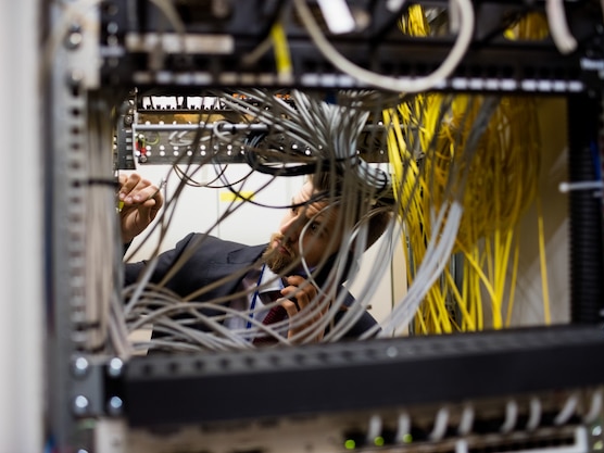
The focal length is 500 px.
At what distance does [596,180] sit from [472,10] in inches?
10.1

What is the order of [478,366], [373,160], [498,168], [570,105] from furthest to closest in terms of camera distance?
[373,160], [498,168], [570,105], [478,366]

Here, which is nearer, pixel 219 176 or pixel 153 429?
pixel 153 429

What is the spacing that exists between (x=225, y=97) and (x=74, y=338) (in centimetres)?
64

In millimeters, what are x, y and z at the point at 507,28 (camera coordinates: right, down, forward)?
(262, -252, 640)

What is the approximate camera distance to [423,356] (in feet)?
1.63

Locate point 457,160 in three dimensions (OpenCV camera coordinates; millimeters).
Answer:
(240, -102, 770)

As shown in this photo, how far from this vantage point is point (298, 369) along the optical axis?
467 millimetres

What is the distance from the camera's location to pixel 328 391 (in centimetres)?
47

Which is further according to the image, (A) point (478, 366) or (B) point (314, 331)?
(B) point (314, 331)

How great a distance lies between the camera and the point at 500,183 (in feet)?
2.49

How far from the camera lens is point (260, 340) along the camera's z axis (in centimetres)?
132

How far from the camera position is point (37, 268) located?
437mm

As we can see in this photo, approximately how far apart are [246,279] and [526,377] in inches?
47.1

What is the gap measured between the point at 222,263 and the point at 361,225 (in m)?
0.93

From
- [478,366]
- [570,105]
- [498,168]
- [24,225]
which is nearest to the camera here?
[24,225]

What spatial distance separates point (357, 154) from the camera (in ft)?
3.24

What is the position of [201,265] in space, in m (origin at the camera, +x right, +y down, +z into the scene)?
(-0.36, 0.14, 1.75)

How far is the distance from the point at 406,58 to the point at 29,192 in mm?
402

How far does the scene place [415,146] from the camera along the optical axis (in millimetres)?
881

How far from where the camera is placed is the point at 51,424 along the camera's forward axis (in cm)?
49

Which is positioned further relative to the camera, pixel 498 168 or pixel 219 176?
pixel 219 176

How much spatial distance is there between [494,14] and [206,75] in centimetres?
32
